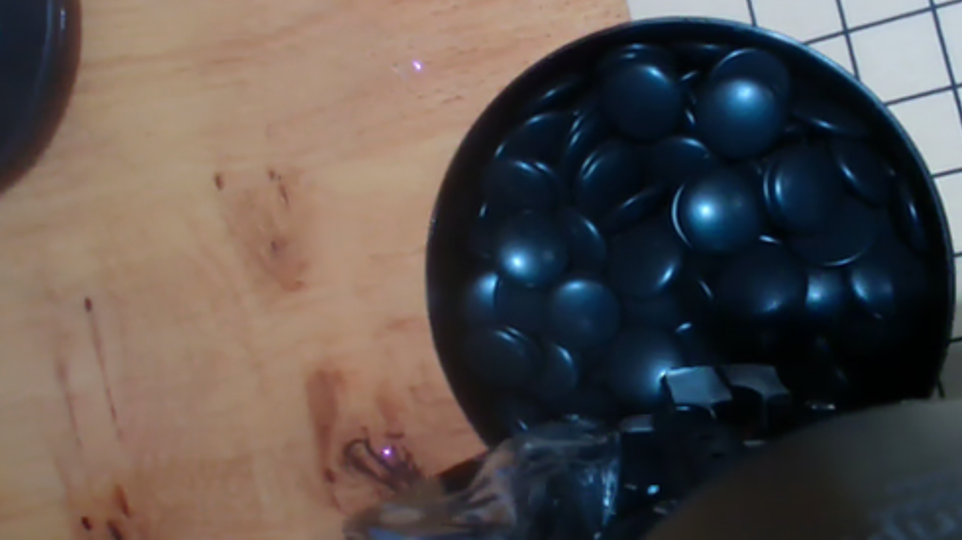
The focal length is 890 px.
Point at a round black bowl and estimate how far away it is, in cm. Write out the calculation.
Position in the image: (888, 344)
Edge pixels: (428, 245), (936, 197)
Size in the image = sqrt((936 - 428)**2 + (245 - 197)**2) = 510 px
Actual size ~ 12.5 cm
Distance from the camera = focal length * actual size / size in the image = 890 * 12.5 / 510 = 21.8 cm
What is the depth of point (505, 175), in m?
0.237
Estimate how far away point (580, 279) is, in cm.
23.2
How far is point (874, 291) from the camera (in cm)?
21.7
